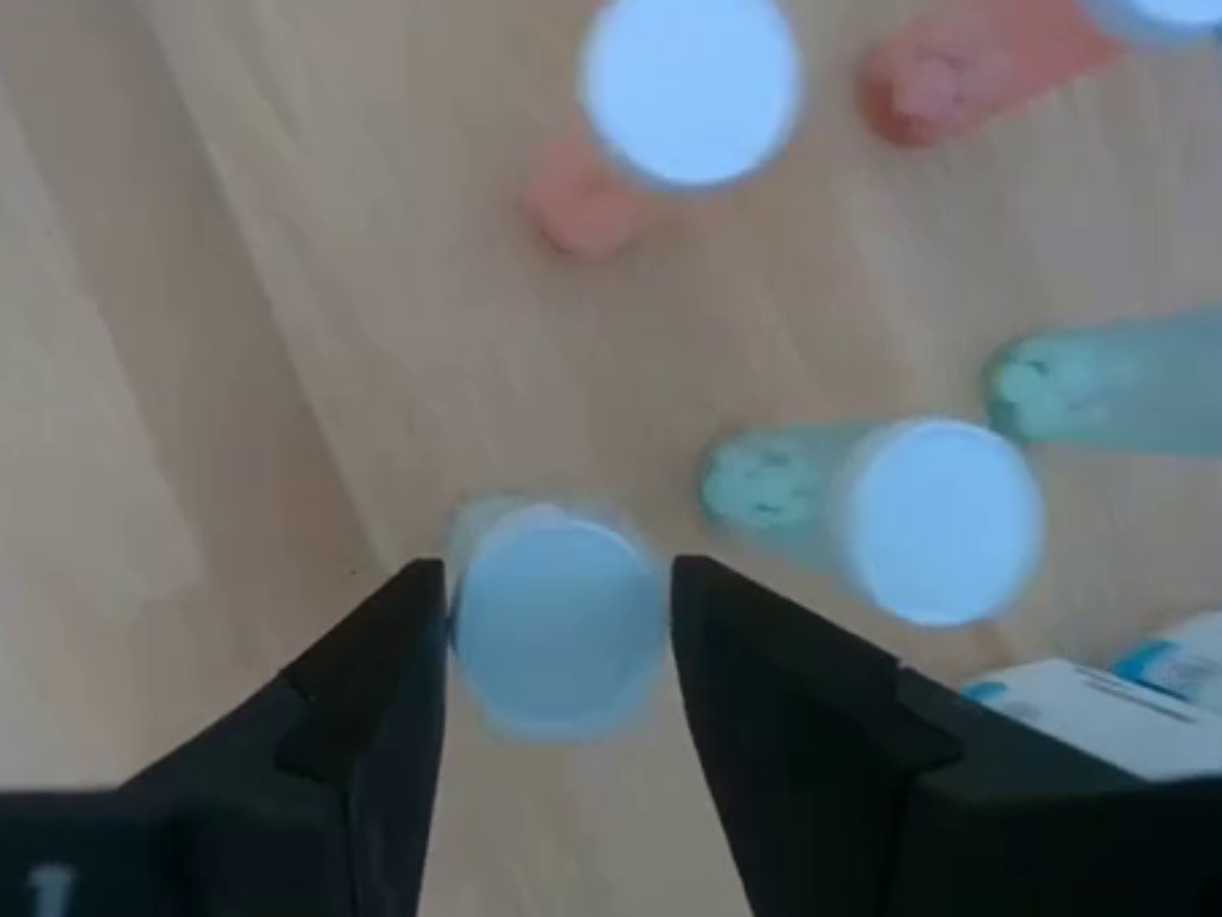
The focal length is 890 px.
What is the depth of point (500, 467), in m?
0.170
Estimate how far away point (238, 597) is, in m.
0.211
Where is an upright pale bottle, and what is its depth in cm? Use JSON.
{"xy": [554, 627], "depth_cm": 10.5}
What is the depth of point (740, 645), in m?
0.087
